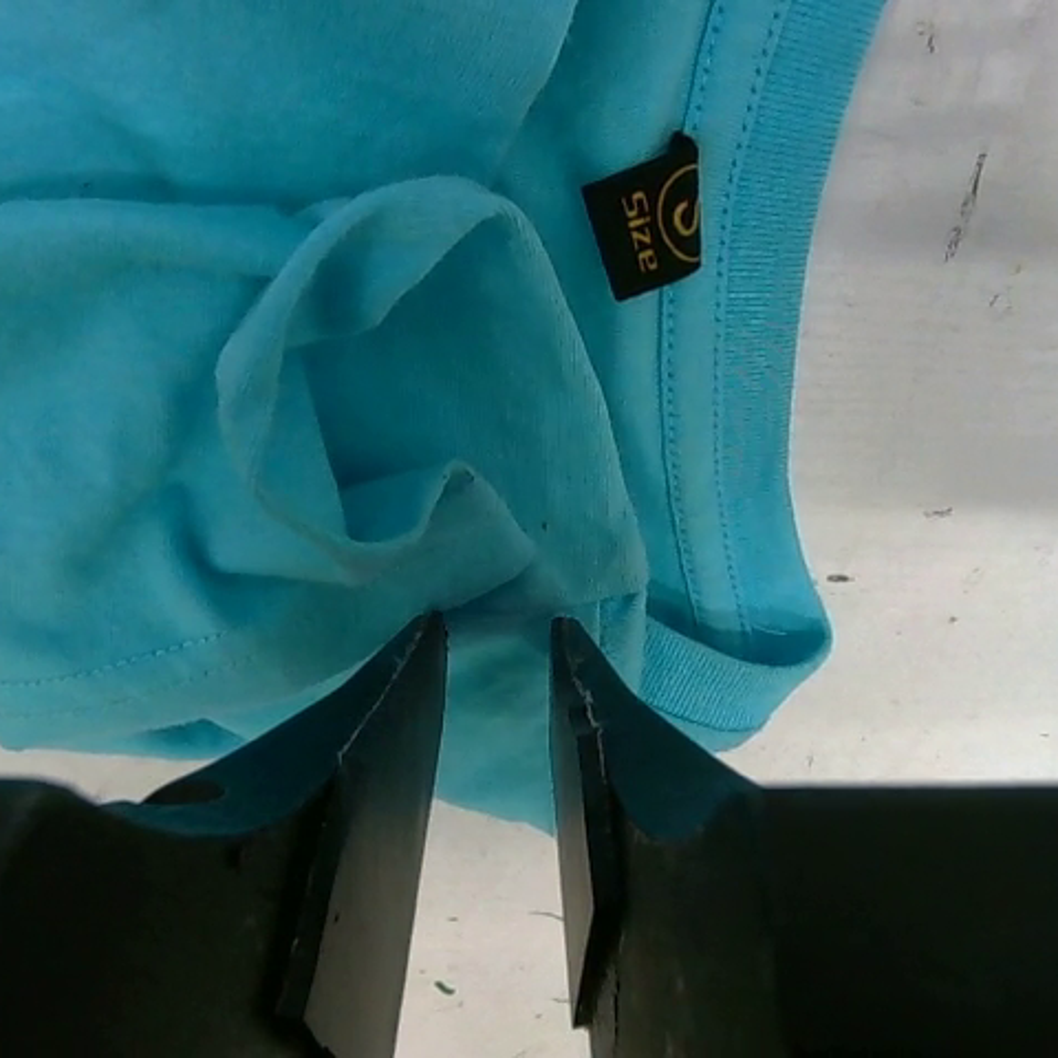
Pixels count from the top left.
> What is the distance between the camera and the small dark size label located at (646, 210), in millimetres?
Maybe 114 millimetres.
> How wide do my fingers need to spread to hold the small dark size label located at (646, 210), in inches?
It measures about 0.6 inches.
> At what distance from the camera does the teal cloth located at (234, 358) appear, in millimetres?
About 101 millimetres from the camera.
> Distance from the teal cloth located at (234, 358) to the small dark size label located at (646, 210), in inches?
It comes to 2.2 inches.
